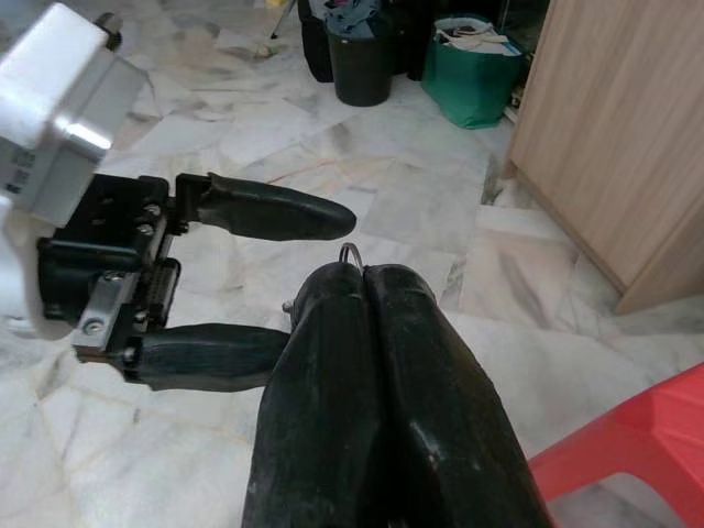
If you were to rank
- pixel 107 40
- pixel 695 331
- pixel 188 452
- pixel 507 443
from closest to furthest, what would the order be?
1. pixel 507 443
2. pixel 107 40
3. pixel 188 452
4. pixel 695 331

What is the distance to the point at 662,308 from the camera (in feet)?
3.57

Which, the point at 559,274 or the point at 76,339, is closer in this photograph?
the point at 76,339

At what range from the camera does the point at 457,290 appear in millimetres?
1135

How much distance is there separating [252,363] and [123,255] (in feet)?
0.17

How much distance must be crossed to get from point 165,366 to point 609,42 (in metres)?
1.08

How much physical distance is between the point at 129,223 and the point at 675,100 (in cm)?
98.2

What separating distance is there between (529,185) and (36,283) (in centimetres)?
133.0

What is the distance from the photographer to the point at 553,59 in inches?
42.02

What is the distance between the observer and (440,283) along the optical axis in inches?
45.45

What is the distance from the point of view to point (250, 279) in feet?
3.88

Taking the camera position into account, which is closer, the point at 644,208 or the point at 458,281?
the point at 644,208

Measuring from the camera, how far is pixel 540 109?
116.0cm

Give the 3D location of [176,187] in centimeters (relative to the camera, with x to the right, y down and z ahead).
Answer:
(-7.2, -3.0, 17.9)

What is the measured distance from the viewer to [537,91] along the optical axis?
115.7 cm

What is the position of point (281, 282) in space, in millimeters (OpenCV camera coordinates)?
(-190, 56, 1175)

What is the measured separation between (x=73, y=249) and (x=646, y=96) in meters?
1.03

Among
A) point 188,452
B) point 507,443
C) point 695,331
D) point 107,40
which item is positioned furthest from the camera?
point 695,331

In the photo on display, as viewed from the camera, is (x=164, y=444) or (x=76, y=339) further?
(x=164, y=444)

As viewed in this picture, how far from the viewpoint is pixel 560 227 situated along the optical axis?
127.5cm

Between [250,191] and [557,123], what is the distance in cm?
112.9

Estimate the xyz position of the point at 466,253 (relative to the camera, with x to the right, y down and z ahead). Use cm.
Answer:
(31.5, -2.0, 121.7)

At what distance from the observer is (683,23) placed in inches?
30.04
